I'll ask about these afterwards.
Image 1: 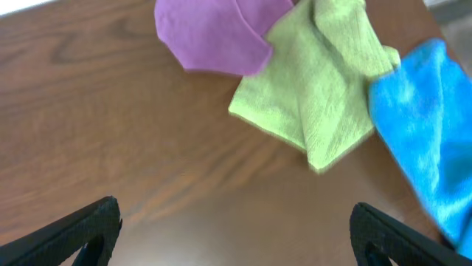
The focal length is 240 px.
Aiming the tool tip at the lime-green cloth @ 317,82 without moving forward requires 106 mm to the right and 1 mm up.
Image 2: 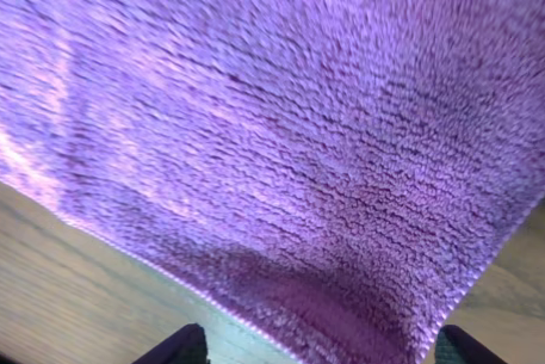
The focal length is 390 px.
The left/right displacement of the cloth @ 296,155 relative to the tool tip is 6 mm to the left.
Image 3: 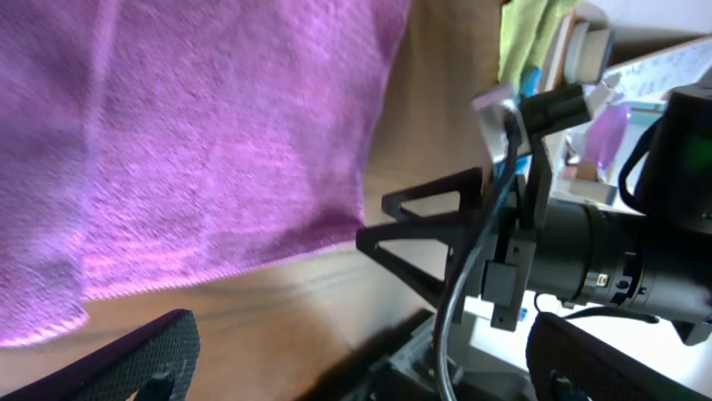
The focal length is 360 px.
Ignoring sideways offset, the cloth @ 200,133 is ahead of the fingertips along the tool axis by 109 mm.
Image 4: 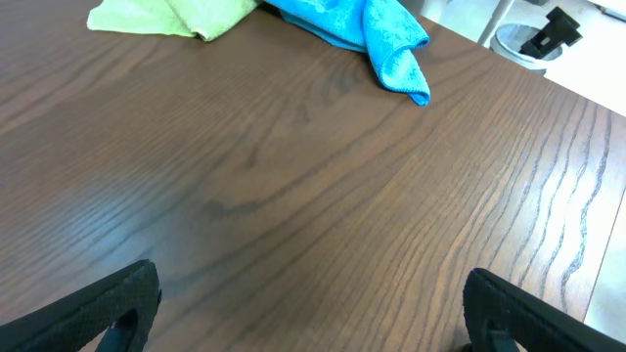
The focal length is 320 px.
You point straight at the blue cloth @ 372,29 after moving 65 mm to the right and 72 mm up.
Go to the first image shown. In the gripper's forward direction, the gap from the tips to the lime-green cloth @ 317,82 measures 236 mm.
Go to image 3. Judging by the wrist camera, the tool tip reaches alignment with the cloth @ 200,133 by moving up.
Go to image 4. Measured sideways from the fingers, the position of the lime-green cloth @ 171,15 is 171 mm to the left.
